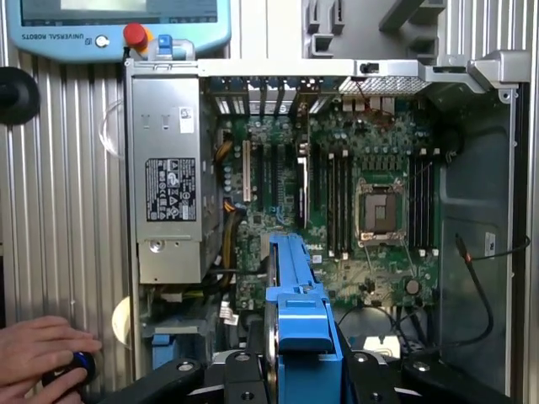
(1) If the image is revealed gradually from the bottom up, which of the small white sticker located at 186,113 or the dark sticker located at 171,177 appears first?
A: the dark sticker
B: the small white sticker
Solution: A
(2) If you scatter-plot the objects' pixel coordinates on matplotlib's default y-up axes without inverting them, which of the small white sticker located at 186,113 or the red button located at 136,35 is plotted higher?
A: the red button
B: the small white sticker
Solution: B
(3) If this photo were cropped to just its left half, would most of the small white sticker located at 186,113 survive the crop?
A: yes
B: no
Solution: A
